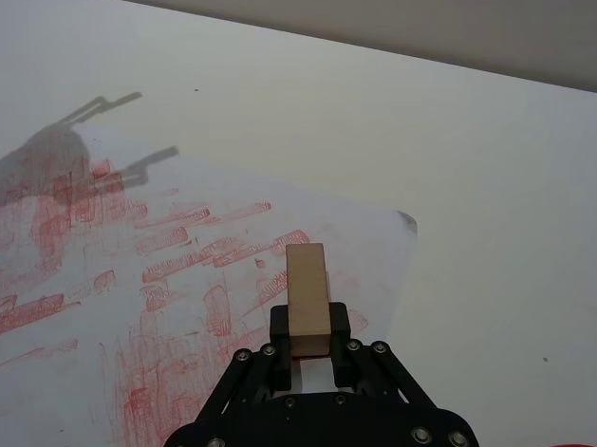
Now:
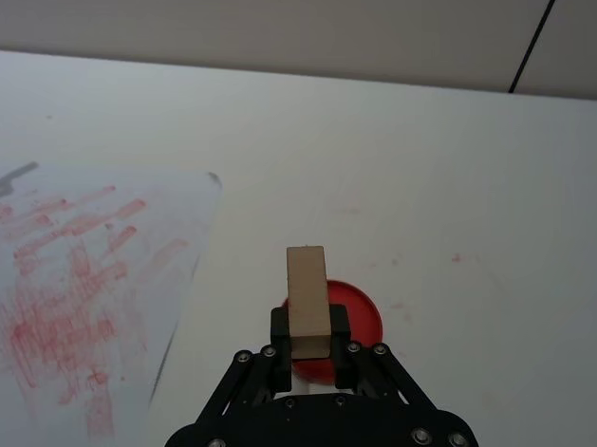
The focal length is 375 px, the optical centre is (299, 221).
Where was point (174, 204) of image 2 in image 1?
[350, 248]
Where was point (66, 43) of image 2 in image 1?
[229, 5]
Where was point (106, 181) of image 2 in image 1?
[261, 194]
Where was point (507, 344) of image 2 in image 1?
out of view
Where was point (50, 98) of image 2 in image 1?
[204, 70]
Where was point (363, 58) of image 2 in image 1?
out of view
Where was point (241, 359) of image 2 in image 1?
on the gripper
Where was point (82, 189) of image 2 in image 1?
[229, 199]
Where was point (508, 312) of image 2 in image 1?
out of view
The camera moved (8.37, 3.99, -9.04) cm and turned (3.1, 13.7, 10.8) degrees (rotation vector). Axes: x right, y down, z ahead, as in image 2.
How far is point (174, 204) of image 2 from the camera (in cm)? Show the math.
Match in image 1: (350, 248)
Lens distortion: small
With the camera's turn undone = (350, 248) rotated by (-3.1, -13.7, -10.8) degrees = (267, 267)
Shift in x = 267 - 174 = 93 px
Pixels from centre = 267 - 299 = -32 px
Depth = (focal length * move right - pixels from centre * move ahead) / shift = (375 * 8.37 - (-32) * (-9.04)) / 93 = (3138.75 - 289.28) / 93 = 2849.47 / 93 = 30.6 cm
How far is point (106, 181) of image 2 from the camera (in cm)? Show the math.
Match in image 1: (261, 194)
Lens distortion: small
With the camera's turn undone = (261, 194) rotated by (-3.1, -13.7, -10.8) degrees = (164, 230)
Shift in x = 164 - 106 = 58 px
Pixels from centre = 164 - 299 = -135 px
Depth = (focal length * move right - pixels from centre * move ahead) / shift = (375 * 8.37 - (-135) * (-9.04)) / 58 = (3138.75 - 1220.4) / 58 = 1918.35 / 58 = 33.1 cm
